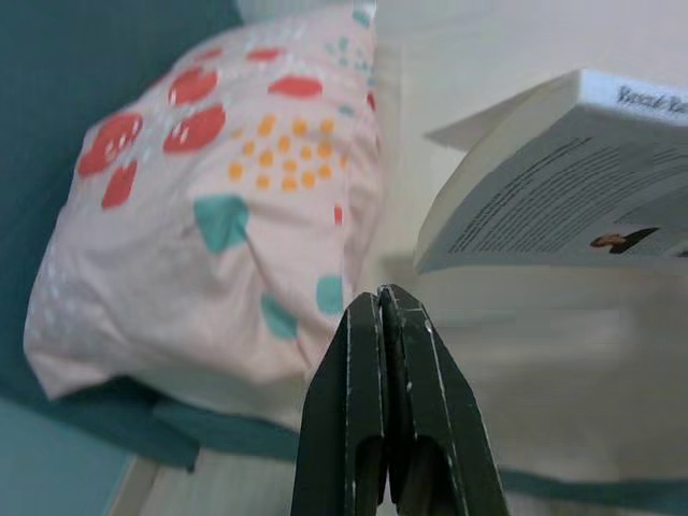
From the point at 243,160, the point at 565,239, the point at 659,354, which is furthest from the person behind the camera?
the point at 243,160

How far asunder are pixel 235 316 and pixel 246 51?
0.358 metres

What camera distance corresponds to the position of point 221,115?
421 millimetres

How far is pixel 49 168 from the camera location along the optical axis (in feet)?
1.702

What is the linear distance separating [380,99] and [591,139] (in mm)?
481

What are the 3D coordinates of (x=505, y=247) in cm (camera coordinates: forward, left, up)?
(25.5, -9.0, 0.6)

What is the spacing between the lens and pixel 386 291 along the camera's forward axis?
0.313 feet

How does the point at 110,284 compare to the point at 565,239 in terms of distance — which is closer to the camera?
the point at 565,239

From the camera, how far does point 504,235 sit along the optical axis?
0.241 metres

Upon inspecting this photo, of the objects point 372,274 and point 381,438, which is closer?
point 381,438

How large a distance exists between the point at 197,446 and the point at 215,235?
0.584 meters

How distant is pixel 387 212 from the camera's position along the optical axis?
431 mm

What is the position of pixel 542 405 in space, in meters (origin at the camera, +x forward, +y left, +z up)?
(0.362, -0.158, -0.120)

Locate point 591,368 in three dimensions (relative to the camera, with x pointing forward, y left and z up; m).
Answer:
(0.314, -0.172, -0.077)

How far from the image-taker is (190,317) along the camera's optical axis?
37.2 cm

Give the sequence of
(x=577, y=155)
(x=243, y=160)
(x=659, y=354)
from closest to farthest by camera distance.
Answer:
(x=577, y=155)
(x=659, y=354)
(x=243, y=160)

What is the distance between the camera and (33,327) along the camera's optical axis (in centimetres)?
44.9

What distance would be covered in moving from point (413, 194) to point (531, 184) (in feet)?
0.787

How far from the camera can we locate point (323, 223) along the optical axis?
35.4cm

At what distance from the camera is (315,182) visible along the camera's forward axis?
0.377 metres

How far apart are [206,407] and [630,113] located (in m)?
0.572

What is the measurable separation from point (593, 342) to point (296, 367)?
217 mm

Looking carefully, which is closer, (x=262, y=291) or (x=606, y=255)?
(x=606, y=255)
